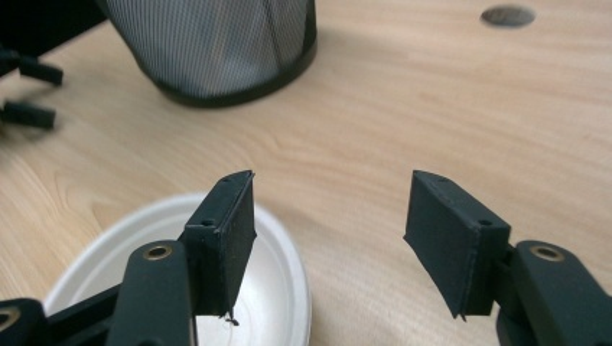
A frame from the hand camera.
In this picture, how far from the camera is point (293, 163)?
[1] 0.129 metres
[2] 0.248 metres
[2]
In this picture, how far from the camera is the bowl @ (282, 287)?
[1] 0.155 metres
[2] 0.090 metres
[1]
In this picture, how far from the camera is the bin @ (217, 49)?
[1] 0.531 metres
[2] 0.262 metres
[2]
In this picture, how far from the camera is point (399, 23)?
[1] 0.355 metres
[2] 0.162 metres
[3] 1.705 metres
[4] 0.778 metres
[1]
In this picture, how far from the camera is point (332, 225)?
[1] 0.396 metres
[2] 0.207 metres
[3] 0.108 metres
[2]
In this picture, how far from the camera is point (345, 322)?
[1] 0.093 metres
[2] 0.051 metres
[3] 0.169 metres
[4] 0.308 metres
[3]
